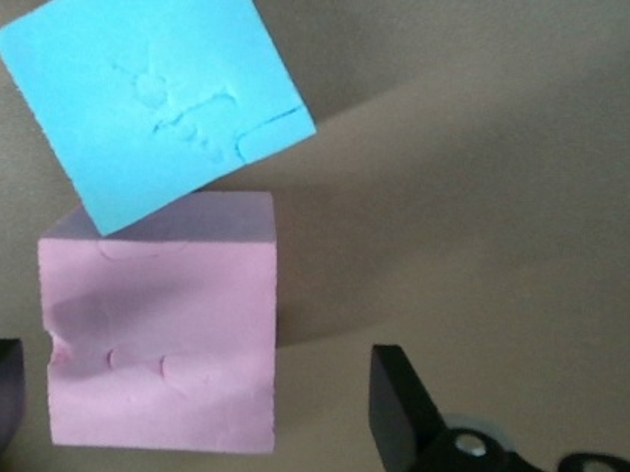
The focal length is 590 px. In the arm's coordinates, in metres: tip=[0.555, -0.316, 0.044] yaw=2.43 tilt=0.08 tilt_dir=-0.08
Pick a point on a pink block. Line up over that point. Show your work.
Pink block: pixel (166, 337)
Going straight down, the gripper lands at: (197, 375)
Error right in the picture ≈ -0.007 m
Error up in the picture ≈ 0.014 m
Picture right, in the arm's axes = (cos(yaw), sin(yaw)) = (cos(2.43), sin(2.43)) = (-0.757, 0.653)
Picture up, in the arm's axes = (-sin(yaw), cos(yaw)) = (-0.653, -0.757)
Move = error right · picture right + error up · picture up = -0.007 · (-0.757, 0.653) + 0.014 · (-0.653, -0.757) = (-0.004, -0.015) m
New position = tip + move = (0.555, -0.316) + (-0.004, -0.015) = (0.551, -0.331) m
Length of the move = √((-0.004)² + (-0.015)²) = 0.016 m
Lined up already (within 0.02 m)? 0.016 < 0.02, so yes
